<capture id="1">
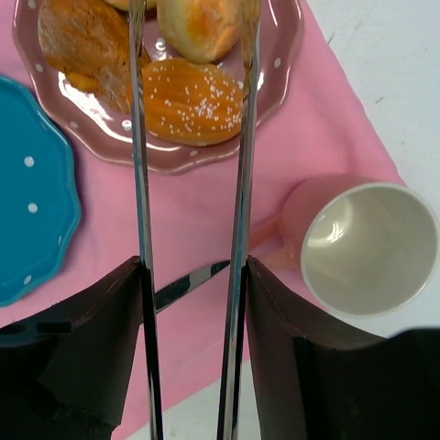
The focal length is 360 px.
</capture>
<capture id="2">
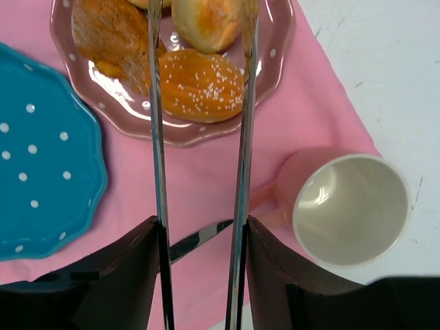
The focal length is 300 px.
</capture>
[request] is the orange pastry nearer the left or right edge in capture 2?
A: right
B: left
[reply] B
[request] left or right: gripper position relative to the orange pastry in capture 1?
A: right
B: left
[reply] A
